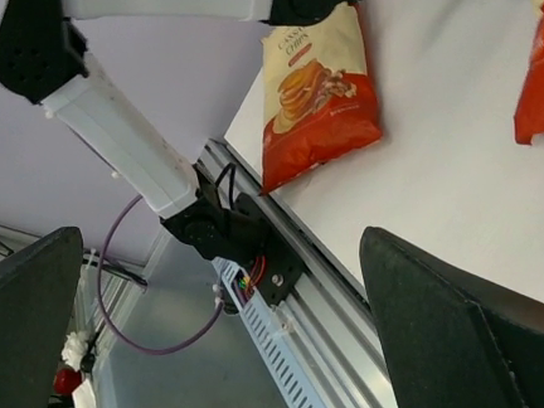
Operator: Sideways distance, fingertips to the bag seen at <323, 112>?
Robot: Right by 0.116 meters
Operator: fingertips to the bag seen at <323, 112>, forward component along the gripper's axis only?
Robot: 0.337 meters
